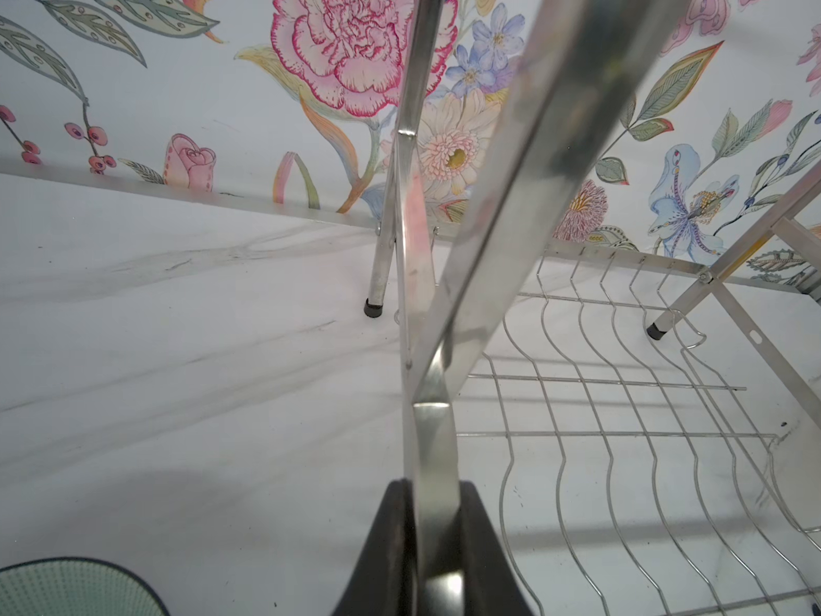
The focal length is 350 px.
1. Which half of the picture would contain the part of the steel dish rack at (x=545, y=140), right or left, after a flip that keeps the left and right edges where they are?
Right.
2. With columns numbered from the left edge, is the column shift that would bring the green bowl at (x=51, y=592) to the centre positive or negative?
Positive.
